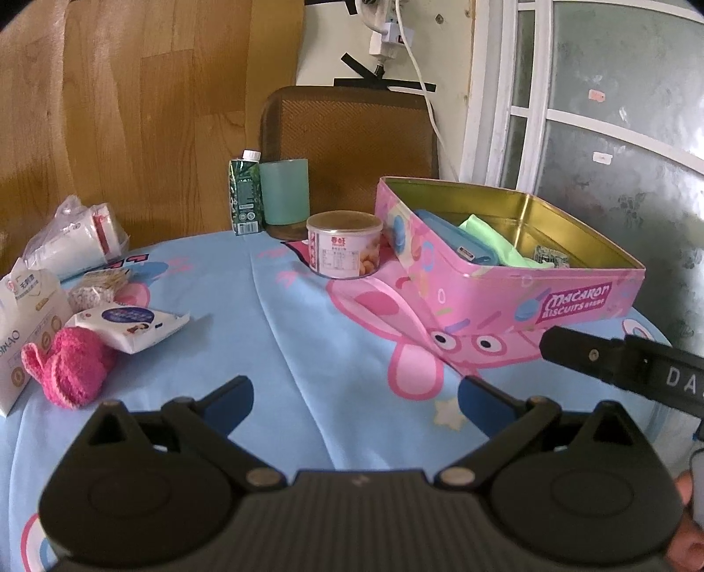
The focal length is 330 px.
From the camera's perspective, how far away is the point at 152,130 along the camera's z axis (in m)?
0.38

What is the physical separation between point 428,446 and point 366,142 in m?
0.52

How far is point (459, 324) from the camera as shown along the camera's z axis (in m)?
0.27

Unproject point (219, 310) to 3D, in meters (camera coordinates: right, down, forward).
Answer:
(-0.130, 0.008, 0.283)

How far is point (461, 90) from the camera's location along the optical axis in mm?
598

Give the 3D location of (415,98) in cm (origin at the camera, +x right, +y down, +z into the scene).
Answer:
(10.6, -39.5, 54.4)

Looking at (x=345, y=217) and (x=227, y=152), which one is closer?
(x=345, y=217)

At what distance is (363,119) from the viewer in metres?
0.52

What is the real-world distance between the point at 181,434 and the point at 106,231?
418 millimetres

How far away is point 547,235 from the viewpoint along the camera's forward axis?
499 millimetres

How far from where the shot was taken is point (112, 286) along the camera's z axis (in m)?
0.28

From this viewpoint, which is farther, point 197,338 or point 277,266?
point 277,266

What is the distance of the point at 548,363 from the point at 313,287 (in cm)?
22.9

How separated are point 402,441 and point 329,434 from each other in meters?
0.04

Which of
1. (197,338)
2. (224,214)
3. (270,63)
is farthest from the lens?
(224,214)

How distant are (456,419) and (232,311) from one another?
0.21 metres

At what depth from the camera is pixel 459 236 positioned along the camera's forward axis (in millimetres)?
343

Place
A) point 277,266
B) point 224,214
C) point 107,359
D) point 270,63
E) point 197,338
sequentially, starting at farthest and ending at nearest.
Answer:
point 224,214, point 270,63, point 277,266, point 197,338, point 107,359

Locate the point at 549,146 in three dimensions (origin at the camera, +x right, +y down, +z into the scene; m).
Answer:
(0.361, -0.297, 0.500)

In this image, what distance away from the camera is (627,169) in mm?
370

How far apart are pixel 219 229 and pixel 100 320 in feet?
1.11

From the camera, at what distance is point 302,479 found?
2.23 inches

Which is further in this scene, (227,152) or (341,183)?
(341,183)
